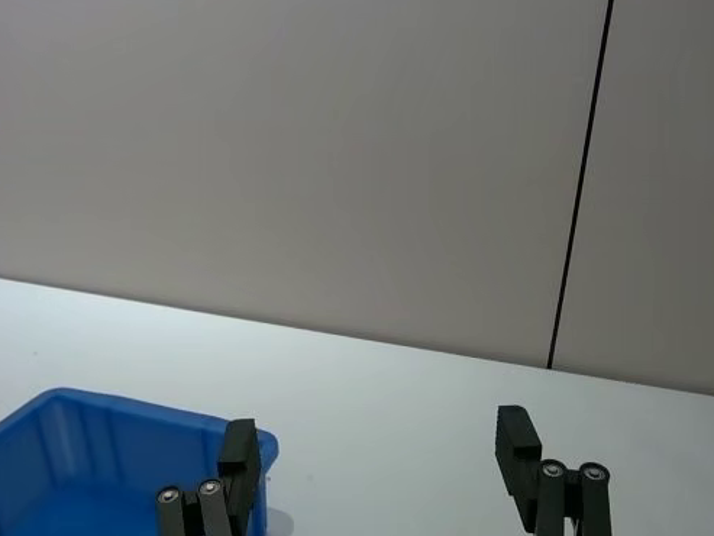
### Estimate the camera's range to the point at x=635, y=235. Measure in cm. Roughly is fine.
50 cm

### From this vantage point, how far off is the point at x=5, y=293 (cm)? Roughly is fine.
71 cm

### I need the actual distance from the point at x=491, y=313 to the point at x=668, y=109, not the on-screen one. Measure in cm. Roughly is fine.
24 cm

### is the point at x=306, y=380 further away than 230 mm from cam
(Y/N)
Y

